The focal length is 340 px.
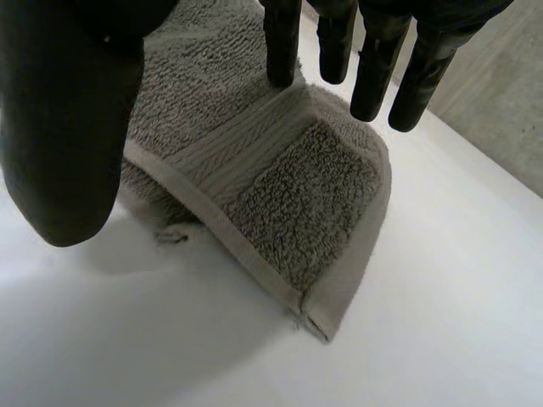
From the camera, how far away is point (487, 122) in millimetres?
510

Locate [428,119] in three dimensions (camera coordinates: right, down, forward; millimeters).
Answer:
(248, -126, 513)

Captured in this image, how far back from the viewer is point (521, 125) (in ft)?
1.582

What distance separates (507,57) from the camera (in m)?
0.478

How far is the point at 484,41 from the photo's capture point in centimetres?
49.3

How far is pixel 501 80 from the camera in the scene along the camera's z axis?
0.489 m

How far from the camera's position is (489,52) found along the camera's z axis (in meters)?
0.492

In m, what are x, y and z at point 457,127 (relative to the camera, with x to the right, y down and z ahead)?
(0.308, -0.119, 0.539)

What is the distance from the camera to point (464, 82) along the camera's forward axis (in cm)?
52.0

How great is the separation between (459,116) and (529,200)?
0.552 feet

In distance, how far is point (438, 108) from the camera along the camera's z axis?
1.816ft

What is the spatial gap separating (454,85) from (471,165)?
17.4 cm

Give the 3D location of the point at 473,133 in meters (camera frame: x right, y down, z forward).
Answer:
(0.324, -0.107, 0.526)

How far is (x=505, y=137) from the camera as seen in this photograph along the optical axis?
49.8 cm
